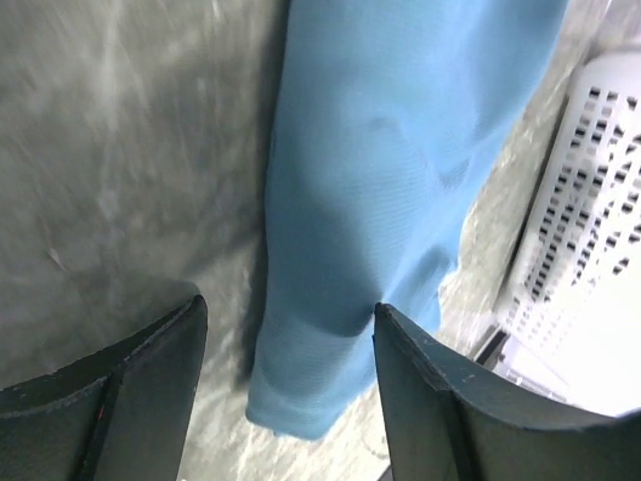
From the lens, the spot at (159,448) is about 10.5 centimetres away.
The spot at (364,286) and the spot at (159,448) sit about 7.9 centimetres from each other.
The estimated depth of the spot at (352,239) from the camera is 14.7 centimetres.
